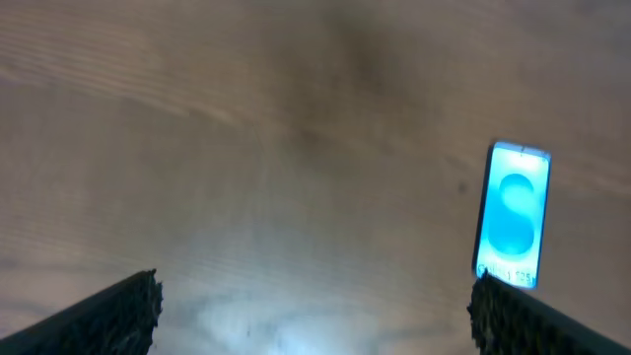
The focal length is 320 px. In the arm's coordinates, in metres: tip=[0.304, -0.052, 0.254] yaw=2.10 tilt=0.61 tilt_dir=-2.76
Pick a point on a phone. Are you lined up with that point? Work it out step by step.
Phone: at (511, 218)
Going straight down, the gripper lands at: (292, 242)
Error right in the picture ≈ 0.253 m
Error up in the picture ≈ 0.029 m
Picture right, in the arm's axes = (cos(yaw), sin(yaw)) = (cos(2.10), sin(2.10)) = (-0.505, 0.863)
Picture up, in the arm's axes = (-sin(yaw), cos(yaw)) = (-0.863, -0.505)
Move = error right × picture right + error up × picture up = 0.253 × (-0.505, 0.863) + 0.029 × (-0.863, -0.505) = (-0.153, 0.204) m
New position = tip + move = (0.304, -0.052) + (-0.153, 0.204) = (0.151, 0.152) m
Distance to move = √((-0.153)² + 0.204²) = 0.255 m
Lined up (within 0.02 m)? 0.255 ≥ 0.02, so no
